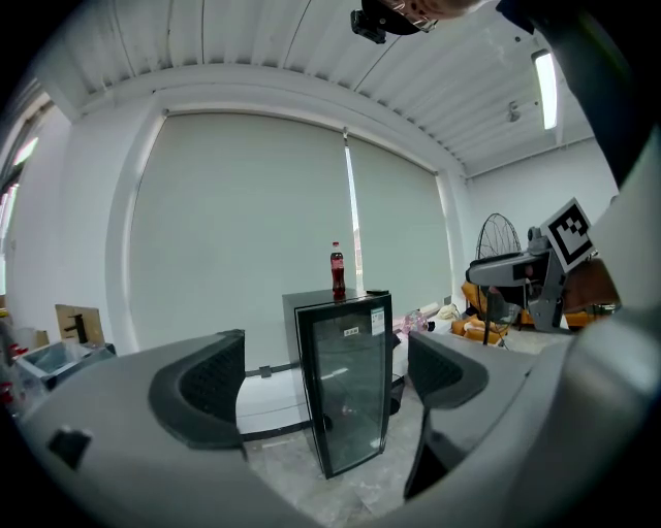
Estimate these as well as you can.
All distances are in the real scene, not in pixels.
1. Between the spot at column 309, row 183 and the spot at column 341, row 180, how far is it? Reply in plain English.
I get 30.1 centimeters.
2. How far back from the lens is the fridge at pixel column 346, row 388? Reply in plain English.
Depth: 48.3 centimeters.
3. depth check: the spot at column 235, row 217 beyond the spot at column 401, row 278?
nope
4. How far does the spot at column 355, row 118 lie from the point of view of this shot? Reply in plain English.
119.0 centimeters from the camera.
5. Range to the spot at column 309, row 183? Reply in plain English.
Somewhere near 112.5 centimeters.
